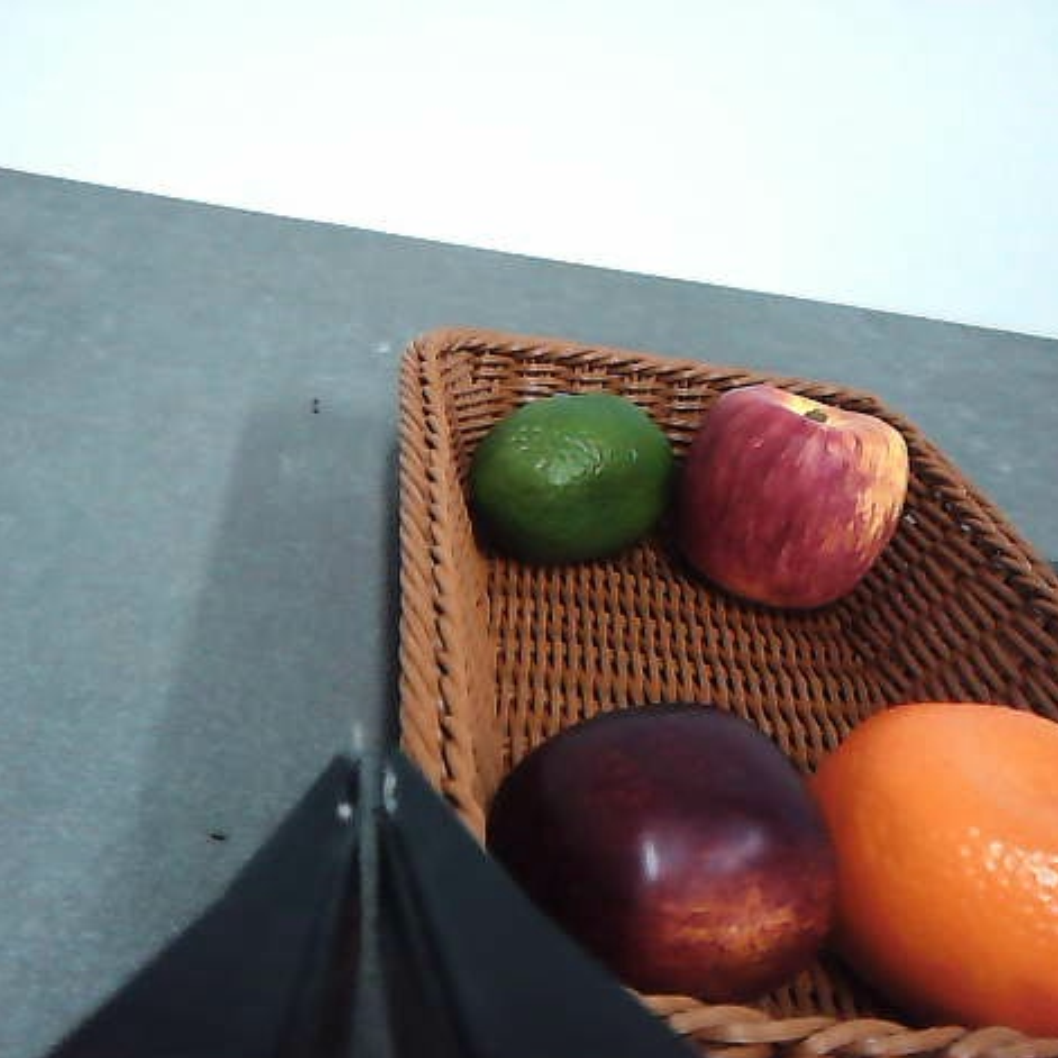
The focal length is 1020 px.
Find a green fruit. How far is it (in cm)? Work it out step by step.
Pixel: (571, 477)
Edges: (470, 479), (670, 479)
Apparent size = 670 - 470 = 200 px
Physical size ≈ 7.0 cm
Depth = focal length · physical size / apparent size = 1020 · 7.0 / 200 = 35.7 cm
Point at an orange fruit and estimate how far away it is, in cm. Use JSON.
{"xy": [960, 865], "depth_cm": 20.2}
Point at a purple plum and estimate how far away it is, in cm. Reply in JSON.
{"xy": [666, 850], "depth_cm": 19.0}
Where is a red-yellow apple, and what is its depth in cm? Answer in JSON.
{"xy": [789, 493], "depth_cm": 32.7}
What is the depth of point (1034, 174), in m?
0.672
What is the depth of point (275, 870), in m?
0.095
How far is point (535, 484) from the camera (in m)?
0.333
